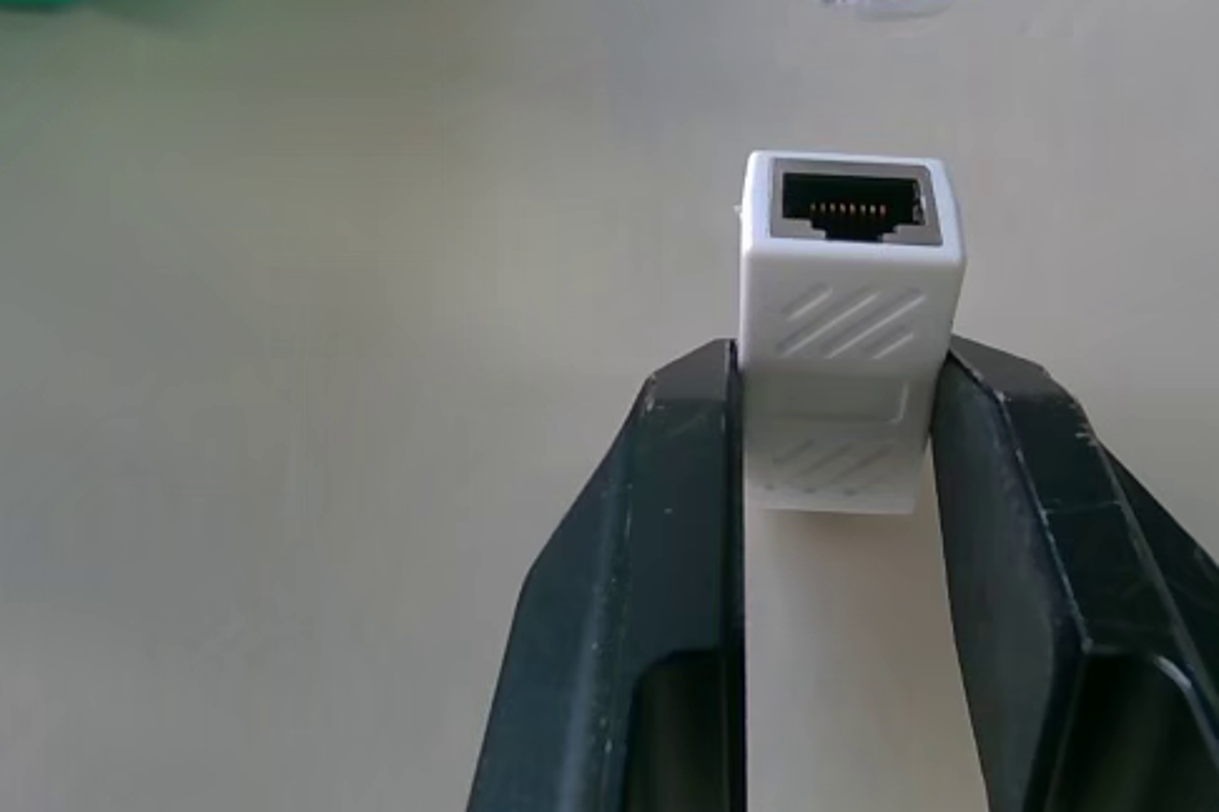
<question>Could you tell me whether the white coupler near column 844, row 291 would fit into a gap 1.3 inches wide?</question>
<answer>yes</answer>
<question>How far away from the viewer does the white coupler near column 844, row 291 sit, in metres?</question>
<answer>0.087 metres</answer>
